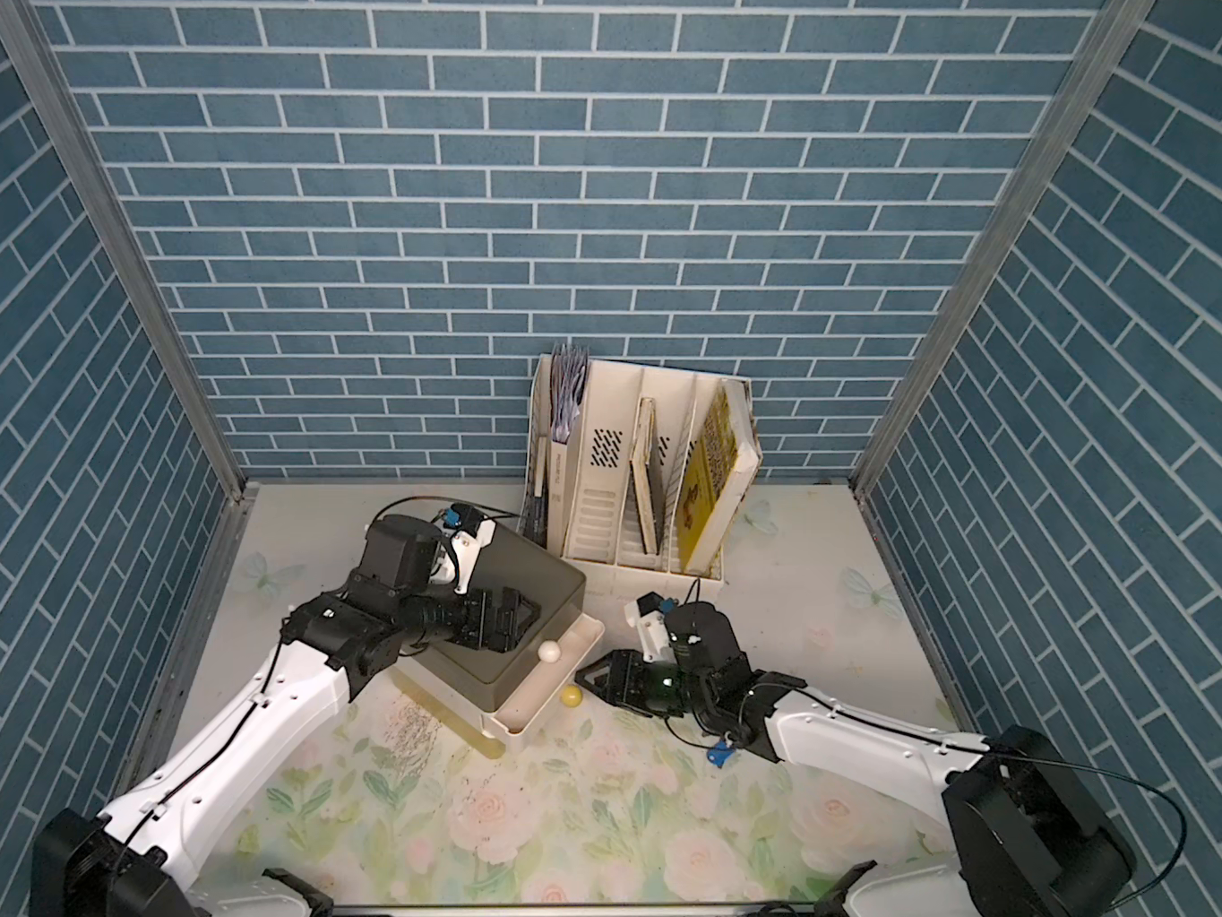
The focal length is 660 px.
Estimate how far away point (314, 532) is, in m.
1.158
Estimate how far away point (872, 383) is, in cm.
111.0
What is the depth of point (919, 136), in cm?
82.5
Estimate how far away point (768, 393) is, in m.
1.119
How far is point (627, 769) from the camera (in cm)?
89.5
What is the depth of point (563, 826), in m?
0.848
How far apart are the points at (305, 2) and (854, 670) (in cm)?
110.9
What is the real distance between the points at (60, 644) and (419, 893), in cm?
53.0
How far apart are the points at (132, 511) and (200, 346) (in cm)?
28.8
